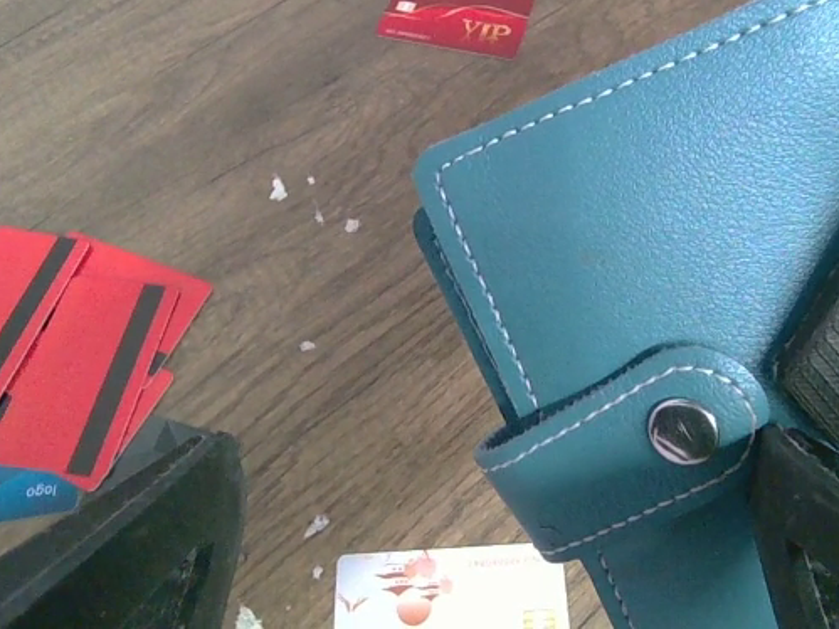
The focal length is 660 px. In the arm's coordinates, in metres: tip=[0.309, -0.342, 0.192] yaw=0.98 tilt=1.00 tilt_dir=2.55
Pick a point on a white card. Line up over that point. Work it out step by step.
White card: pixel (498, 586)
Spot straight below the gripper: (497, 478)
Error right in the picture ≈ -0.001 m
Error up in the picture ≈ -0.003 m
Picture right, in the arm's axes = (cos(yaw), sin(yaw)) = (cos(0.98), sin(0.98)) = (0.557, 0.830)
Picture up, in the arm's axes = (-sin(yaw), cos(yaw)) = (-0.830, 0.557)
Move = error right × picture right + error up × picture up = -0.001 × (0.557, 0.830) + (-0.003) × (-0.830, 0.557) = (0.002, -0.003) m
New position = tip + move = (0.309, -0.342) + (0.002, -0.003) = (0.311, -0.345) m
Distance to move = √(0.002² + (-0.003)²) = 0.004 m
Lined up to begin with (within 0.02 m)? 0.004 < 0.02, so yes
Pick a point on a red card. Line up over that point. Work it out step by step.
Red card: pixel (431, 10)
Spot straight below the gripper: (497, 478)
Error right in the picture ≈ -0.038 m
Error up in the picture ≈ 0.303 m
Picture right, in the arm's axes = (cos(yaw), sin(yaw)) = (cos(0.98), sin(0.98)) = (0.557, 0.830)
Picture up, in the arm's axes = (-sin(yaw), cos(yaw)) = (-0.830, 0.557)
Move = error right × picture right + error up × picture up = -0.038 × (0.557, 0.830) + 0.303 × (-0.830, 0.557) = (-0.273, 0.137) m
New position = tip + move = (0.309, -0.342) + (-0.273, 0.137) = (0.036, -0.205) m
Distance to move = √((-0.273)² + 0.137²) = 0.305 m
Lined up to begin with (within 0.02 m)? 0.305 ≥ 0.02, so no
